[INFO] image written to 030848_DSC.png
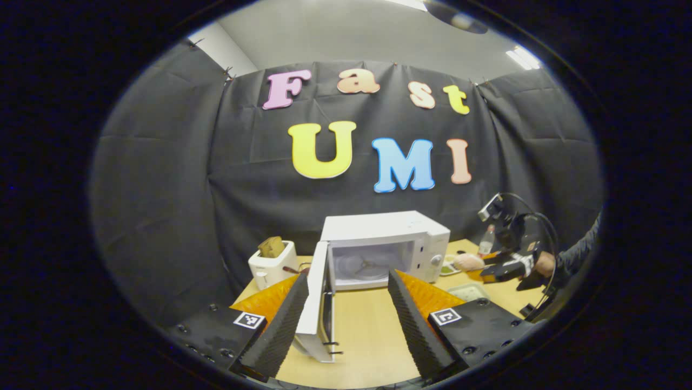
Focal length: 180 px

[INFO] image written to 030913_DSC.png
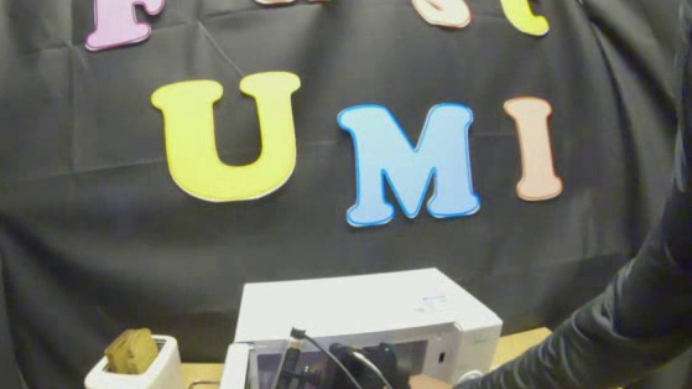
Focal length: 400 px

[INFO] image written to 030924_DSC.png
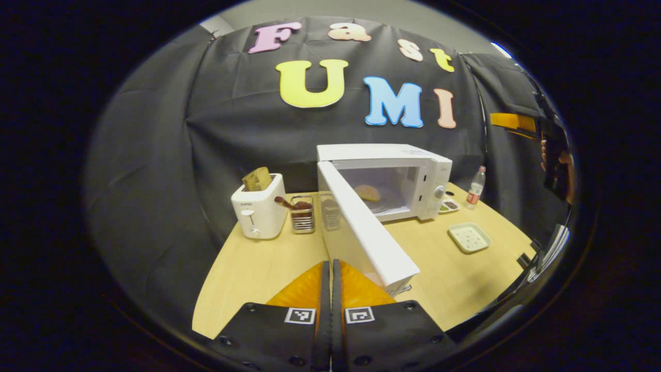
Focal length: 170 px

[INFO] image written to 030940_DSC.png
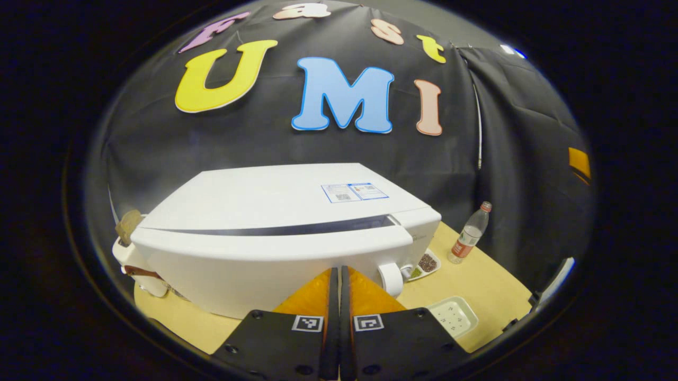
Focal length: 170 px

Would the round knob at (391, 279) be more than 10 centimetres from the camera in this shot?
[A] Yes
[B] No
A
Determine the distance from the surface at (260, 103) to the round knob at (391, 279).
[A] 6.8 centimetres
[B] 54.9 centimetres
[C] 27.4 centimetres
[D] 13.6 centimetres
B
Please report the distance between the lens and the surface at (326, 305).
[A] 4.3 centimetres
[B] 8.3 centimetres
B
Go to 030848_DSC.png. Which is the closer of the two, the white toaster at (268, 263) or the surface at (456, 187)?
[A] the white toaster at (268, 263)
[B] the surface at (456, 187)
A
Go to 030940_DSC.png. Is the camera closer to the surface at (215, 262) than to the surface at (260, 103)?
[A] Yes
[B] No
A
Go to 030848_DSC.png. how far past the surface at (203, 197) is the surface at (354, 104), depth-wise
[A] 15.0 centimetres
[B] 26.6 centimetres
A
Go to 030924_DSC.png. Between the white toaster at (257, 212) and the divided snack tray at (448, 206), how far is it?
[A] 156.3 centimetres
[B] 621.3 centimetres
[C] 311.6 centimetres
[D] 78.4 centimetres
D
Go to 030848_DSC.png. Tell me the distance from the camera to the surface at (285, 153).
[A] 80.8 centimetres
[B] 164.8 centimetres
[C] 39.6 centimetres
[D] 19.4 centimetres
A
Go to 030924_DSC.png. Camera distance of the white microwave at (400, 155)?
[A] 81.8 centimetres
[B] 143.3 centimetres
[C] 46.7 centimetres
C
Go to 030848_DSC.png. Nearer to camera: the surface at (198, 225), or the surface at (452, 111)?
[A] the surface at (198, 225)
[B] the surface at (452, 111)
A
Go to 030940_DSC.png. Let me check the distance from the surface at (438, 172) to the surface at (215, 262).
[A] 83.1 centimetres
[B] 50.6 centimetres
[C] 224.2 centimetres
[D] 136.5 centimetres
A
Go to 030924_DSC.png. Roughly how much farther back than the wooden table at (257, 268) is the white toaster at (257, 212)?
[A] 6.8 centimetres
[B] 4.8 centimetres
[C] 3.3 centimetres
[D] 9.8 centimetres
A
